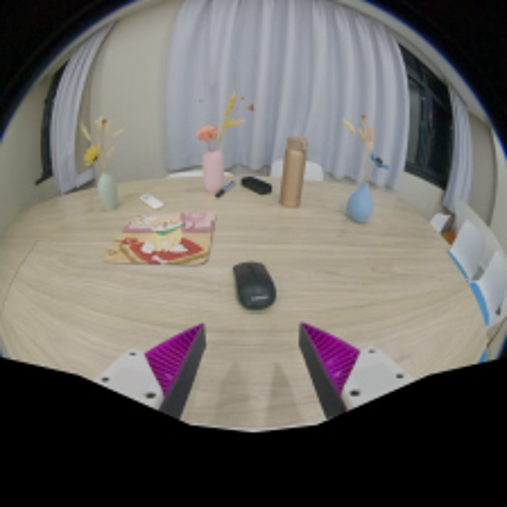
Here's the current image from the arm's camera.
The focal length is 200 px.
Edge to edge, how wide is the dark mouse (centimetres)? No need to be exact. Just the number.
5

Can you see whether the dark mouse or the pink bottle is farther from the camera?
pink bottle

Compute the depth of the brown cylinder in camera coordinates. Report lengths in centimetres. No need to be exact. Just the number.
50

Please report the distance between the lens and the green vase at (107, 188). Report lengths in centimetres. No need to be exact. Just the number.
48

